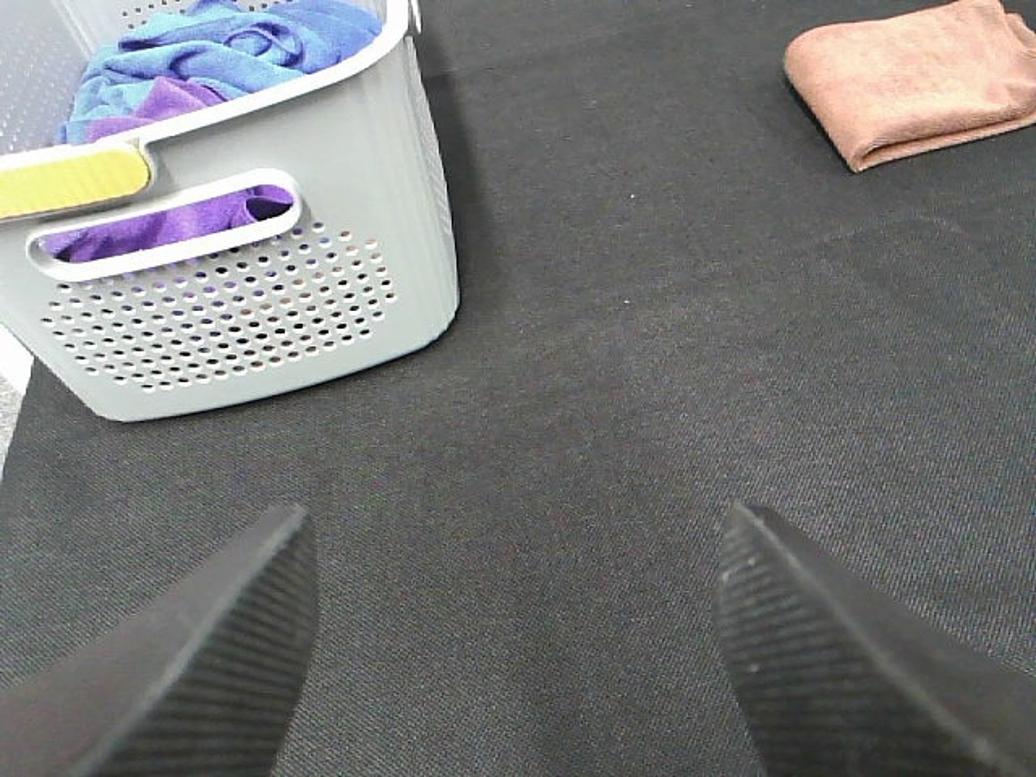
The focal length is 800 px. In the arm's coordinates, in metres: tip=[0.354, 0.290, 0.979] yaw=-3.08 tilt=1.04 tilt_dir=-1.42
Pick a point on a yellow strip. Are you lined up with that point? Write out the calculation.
Yellow strip: at (106, 174)
Where the gripper would land if lowered straight down: below the image
Offset right in the image: about -0.175 m
Offset up in the image: about 0.210 m
Image right, in the arm's axes = (cos(yaw), sin(yaw)) = (cos(-3.08), sin(-3.08)) = (-0.998, -0.062)
Image up, in the arm's axes = (-sin(yaw), cos(yaw)) = (0.062, -0.998)
Move = offset right * image right + offset up * image up = -0.175 * (-0.998, -0.062) + 0.210 * (0.062, -0.998) = (0.188, -0.199) m
New position = tip + move = (0.354, 0.290) + (0.188, -0.199) = (0.542, 0.091) m
Length of the move = sqrt(0.188^2 + (-0.199)^2) = 0.274 m
Lined up (within 0.02 m)? 0.274 >= 0.02, so no
